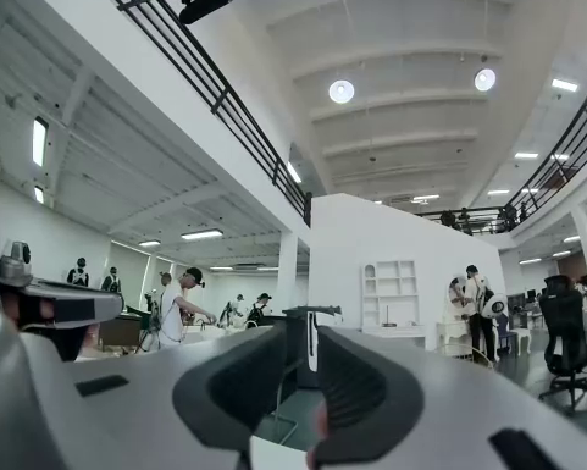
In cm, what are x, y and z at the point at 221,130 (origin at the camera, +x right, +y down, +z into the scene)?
(-83.9, -121.1, 190.4)

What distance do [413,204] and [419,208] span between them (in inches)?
20.82

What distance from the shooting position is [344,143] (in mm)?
6250

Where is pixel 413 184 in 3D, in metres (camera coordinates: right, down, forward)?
(5.497, -2.330, 7.429)

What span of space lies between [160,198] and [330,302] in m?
3.824

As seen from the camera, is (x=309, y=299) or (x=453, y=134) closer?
(x=309, y=299)

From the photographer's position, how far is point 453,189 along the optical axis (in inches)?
279.37

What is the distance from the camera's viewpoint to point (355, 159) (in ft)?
22.118

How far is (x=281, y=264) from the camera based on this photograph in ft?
10.994

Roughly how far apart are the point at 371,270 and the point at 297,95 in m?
5.038

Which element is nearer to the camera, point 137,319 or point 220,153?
point 220,153

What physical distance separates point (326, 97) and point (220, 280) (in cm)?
794.6

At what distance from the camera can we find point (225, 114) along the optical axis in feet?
7.298

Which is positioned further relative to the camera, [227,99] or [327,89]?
[327,89]

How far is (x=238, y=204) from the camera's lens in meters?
3.124

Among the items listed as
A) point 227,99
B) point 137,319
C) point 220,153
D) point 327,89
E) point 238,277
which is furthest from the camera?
point 238,277

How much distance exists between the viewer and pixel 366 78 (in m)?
3.949

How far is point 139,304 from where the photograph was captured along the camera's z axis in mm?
5516

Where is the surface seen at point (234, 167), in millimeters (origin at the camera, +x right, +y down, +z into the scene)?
(-698, -796, 2077)

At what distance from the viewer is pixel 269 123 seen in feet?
11.855

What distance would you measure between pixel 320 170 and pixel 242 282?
528.4 cm

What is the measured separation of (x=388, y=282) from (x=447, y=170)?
664.8 centimetres

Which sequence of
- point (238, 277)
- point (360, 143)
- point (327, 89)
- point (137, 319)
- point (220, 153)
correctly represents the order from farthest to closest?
point (238, 277)
point (360, 143)
point (327, 89)
point (137, 319)
point (220, 153)
